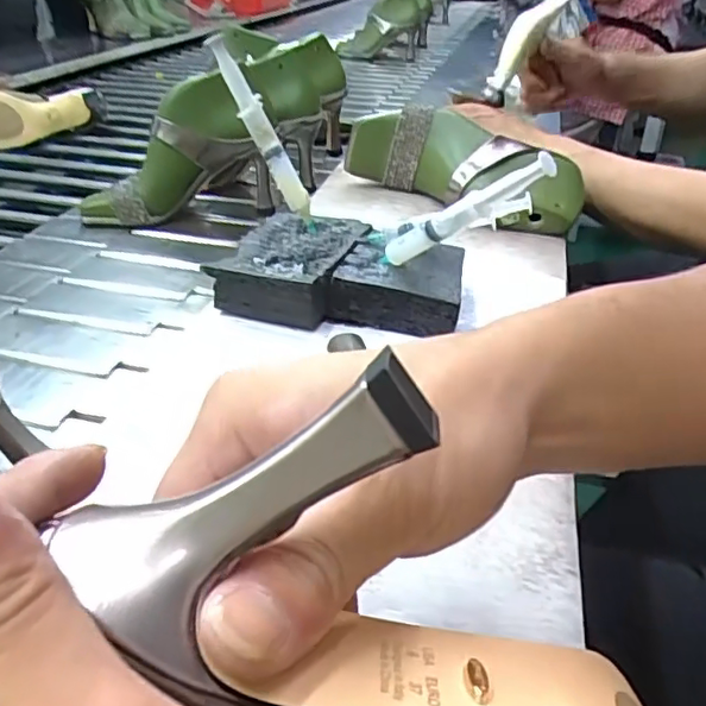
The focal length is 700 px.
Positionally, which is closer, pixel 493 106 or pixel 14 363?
pixel 14 363

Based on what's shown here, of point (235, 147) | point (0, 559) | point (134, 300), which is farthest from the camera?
point (235, 147)

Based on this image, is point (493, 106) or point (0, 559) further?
point (493, 106)

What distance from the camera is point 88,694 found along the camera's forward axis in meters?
0.120

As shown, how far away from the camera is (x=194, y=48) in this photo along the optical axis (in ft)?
6.219

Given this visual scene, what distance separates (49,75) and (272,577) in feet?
5.180

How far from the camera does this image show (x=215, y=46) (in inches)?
19.82

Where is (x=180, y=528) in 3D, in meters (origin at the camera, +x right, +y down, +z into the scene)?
(-0.039, 0.039, 0.155)

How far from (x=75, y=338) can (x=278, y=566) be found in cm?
45.0

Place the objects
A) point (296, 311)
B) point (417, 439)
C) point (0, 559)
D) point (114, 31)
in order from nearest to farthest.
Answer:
point (0, 559), point (417, 439), point (296, 311), point (114, 31)

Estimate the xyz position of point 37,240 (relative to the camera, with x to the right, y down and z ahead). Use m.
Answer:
(-0.324, -0.115, 0.714)

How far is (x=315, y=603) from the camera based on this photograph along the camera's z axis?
156mm

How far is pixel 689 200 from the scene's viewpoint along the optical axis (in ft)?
2.129

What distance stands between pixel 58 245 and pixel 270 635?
2.148 ft

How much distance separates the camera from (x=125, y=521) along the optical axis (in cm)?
16.2

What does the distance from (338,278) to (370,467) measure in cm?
32.6

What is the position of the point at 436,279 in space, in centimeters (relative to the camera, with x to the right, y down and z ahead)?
(5.7, -5.0, 47.2)

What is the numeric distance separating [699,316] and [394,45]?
187.4 cm

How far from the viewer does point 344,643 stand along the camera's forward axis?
0.171 m

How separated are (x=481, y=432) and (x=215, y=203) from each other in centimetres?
71.4

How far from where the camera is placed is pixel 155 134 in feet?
2.400

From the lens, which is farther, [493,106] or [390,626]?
[493,106]

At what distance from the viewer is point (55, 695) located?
0.382ft
